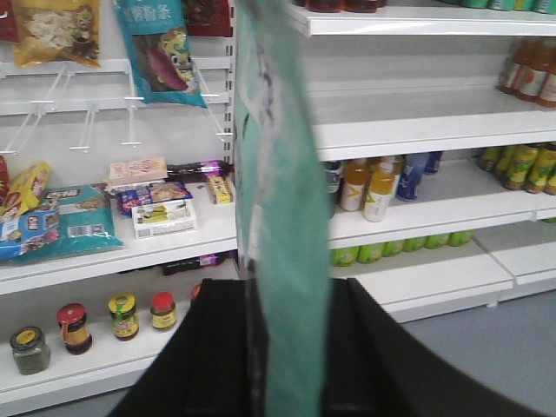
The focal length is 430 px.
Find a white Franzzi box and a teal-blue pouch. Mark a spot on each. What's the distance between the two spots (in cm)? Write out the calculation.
White Franzzi box: at (155, 219), depth ~ 107.8 cm
Teal-blue pouch: at (151, 23), depth ~ 95.8 cm
Difference in the image plane ~ 44.3 cm
Depth difference = 107.8 - 95.8 = 12.0 cm
Distance = sqrt(difference in the image plane**2 + depth difference**2) = sqrt(44.3**2 + 12.0**2) = 45.9 cm
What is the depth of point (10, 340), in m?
1.073
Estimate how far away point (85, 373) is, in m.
1.107
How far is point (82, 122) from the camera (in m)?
1.138
